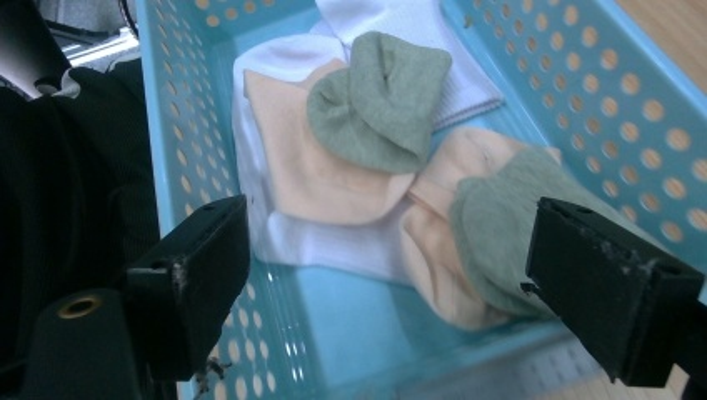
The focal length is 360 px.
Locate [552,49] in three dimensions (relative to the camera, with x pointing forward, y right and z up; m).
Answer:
(0.192, 0.107, 0.080)

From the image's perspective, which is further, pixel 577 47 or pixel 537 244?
pixel 577 47

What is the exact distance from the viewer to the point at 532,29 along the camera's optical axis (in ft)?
0.663

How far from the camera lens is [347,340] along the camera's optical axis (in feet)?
0.635

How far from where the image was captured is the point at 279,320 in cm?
20.1

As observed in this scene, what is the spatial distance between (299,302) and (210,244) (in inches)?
5.45

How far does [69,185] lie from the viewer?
266 mm

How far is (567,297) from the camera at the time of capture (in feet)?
0.266

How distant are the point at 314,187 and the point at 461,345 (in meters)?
0.114

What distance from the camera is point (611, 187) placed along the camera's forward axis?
0.184 m

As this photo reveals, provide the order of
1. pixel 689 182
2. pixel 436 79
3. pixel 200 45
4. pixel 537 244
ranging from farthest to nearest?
1. pixel 200 45
2. pixel 436 79
3. pixel 689 182
4. pixel 537 244

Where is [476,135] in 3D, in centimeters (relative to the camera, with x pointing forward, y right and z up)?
(22.1, 7.5, 3.9)

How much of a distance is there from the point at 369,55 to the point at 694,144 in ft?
0.512

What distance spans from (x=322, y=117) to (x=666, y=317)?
17.5cm

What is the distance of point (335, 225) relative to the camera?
20.4 centimetres

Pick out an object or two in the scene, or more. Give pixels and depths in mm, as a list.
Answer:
- peach sock [432,250]: 195 mm

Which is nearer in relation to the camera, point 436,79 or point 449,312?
point 449,312

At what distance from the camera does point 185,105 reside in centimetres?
19.9
